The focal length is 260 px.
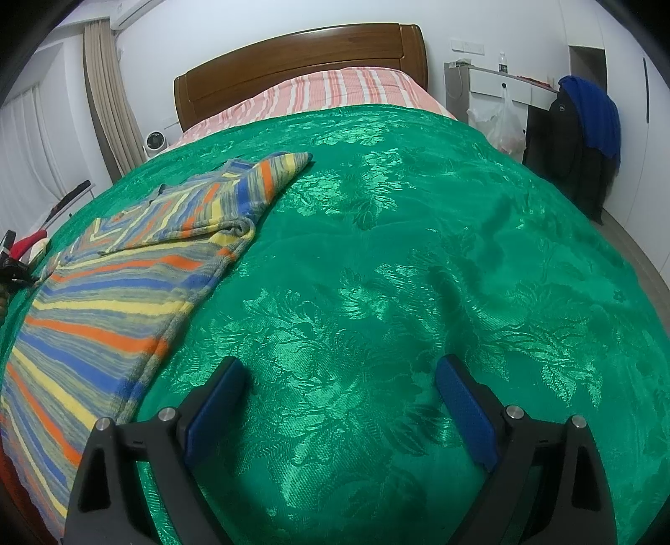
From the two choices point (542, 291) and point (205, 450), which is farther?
point (542, 291)

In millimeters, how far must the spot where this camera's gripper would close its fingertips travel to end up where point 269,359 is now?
37

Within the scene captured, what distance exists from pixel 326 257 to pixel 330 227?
3.6 centimetres

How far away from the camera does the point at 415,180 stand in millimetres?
212

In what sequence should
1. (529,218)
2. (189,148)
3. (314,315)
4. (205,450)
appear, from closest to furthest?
(205,450) → (314,315) → (529,218) → (189,148)

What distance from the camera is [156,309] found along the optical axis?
13.0 centimetres

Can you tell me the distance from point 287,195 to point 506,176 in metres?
0.222

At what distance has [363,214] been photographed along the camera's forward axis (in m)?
0.184

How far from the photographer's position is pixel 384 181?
0.218 metres

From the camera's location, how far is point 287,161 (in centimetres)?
26.6

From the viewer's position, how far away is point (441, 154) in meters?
0.256

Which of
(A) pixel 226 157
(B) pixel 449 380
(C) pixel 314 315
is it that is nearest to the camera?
(B) pixel 449 380

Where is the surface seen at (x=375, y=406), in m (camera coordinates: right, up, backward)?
(0.014, -0.044, -0.089)

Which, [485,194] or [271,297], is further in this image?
[485,194]

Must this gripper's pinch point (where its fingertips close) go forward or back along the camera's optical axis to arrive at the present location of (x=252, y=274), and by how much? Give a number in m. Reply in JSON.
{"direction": "forward", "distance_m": 0.024}

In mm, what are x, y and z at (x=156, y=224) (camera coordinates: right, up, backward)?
(-210, 74, -239)

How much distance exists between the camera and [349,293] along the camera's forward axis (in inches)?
5.10

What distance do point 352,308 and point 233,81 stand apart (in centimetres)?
194.7

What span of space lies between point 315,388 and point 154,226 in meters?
0.267

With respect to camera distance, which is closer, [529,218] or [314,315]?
[314,315]

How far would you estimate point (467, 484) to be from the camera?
63 mm

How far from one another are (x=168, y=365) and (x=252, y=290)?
0.210ft

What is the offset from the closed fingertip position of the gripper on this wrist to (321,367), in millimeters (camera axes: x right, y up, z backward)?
(-8, 5, 25)

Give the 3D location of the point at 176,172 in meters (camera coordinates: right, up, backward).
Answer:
(-0.364, 0.263, -0.459)

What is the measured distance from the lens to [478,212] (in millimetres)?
160

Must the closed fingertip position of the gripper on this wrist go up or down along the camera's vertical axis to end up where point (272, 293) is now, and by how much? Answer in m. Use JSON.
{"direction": "up", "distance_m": 0.034}

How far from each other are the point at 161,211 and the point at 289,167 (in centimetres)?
18.1
